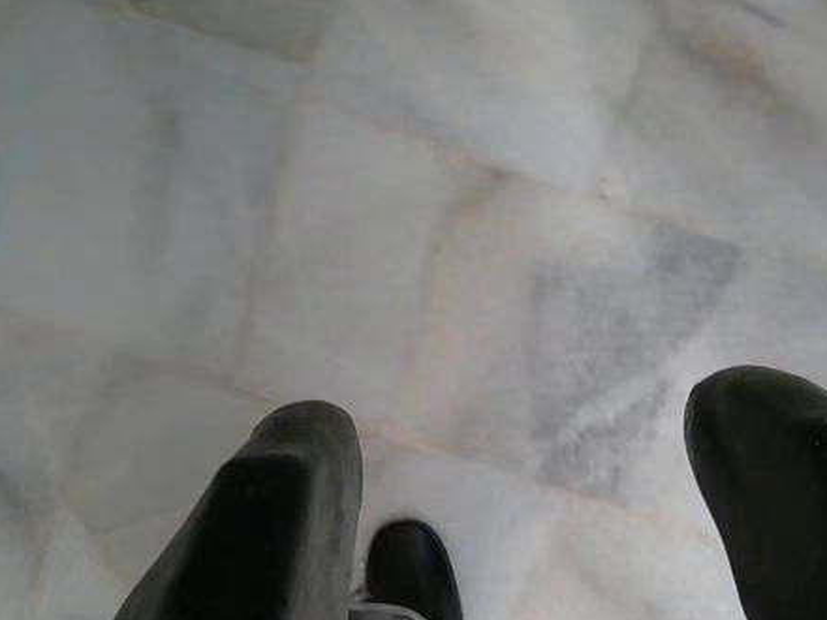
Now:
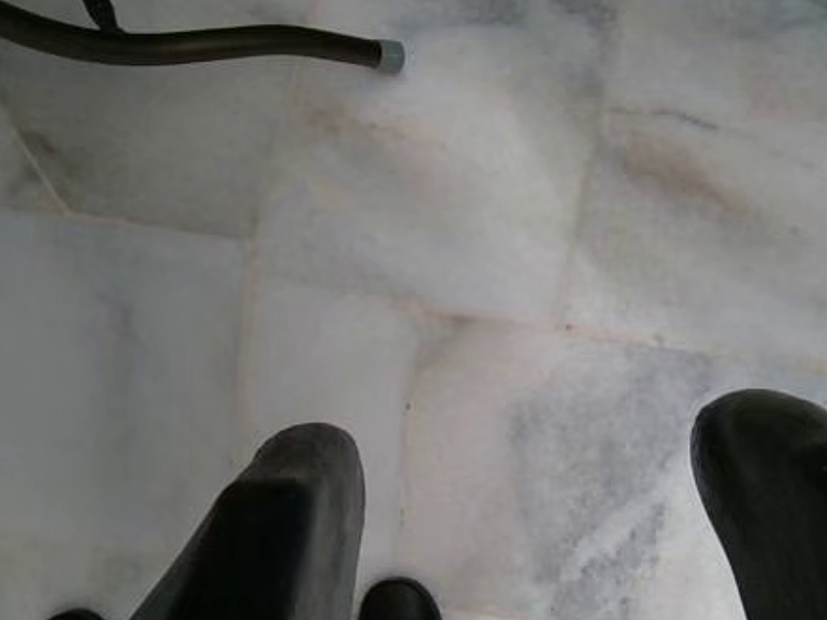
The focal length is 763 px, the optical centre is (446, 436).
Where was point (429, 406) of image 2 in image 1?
[455, 253]
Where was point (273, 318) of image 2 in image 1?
[316, 144]
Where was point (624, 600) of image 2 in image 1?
[616, 468]
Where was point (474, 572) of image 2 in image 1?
[474, 419]
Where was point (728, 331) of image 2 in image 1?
[759, 225]
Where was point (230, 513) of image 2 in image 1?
on the gripper
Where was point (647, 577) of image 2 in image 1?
[641, 450]
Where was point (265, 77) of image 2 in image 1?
out of view
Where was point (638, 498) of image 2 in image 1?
[644, 373]
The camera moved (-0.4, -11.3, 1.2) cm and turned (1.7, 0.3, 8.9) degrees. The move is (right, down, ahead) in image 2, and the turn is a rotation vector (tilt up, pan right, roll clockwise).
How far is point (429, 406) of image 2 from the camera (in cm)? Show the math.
Match in image 1: (455, 253)
Lens distortion: small
Corrected for the turn = (455, 253) rotated by (-1.7, -0.3, -8.9) degrees = (424, 278)
Shift in y = 278 − 406 = -128 px
Pixels from centre = 278 − 436 = -158 px
Depth = (focal length × move down − pixels from centre × move ahead) / shift = (763 × (-11.3) − (-158) × 1.2) / (-128) = (-8621.9 − (-189.6)) / (-128) = -8432.3 / (-128) = 65.9 cm
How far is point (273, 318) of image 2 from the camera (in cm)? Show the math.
Match in image 1: (316, 144)
Lens distortion: small
Corrected for the turn = (316, 144) rotated by (-1.7, -0.3, -8.9) degrees = (272, 193)
Shift in y = 193 − 318 = -125 px
Pixels from centre = 193 − 436 = -243 px
Depth = (focal length × move down − pixels from centre × move ahead) / shift = (763 × (-11.3) − (-243) × 1.2) / (-125) = (-8621.9 − (-291.6)) / (-125) = -8330.3 / (-125) = 66.6 cm
